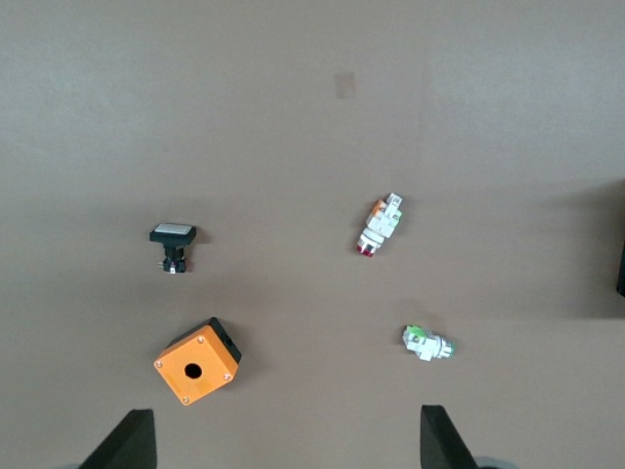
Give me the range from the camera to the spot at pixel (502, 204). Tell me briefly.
Somewhere near 56.7 centimeters.

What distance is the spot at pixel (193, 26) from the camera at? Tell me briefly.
The depth is 53.7 centimeters.

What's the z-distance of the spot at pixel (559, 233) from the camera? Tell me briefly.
Maybe 57.2 centimeters.

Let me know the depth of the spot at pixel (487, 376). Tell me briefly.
61.5 centimeters from the camera.

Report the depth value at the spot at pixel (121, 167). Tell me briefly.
57.3 centimeters or so.

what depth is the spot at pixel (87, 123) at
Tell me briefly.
Close to 56.3 centimeters.

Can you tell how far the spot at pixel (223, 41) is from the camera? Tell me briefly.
Roughly 53.9 centimeters.

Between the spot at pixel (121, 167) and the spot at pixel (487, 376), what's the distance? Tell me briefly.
Just about 56.4 centimeters.

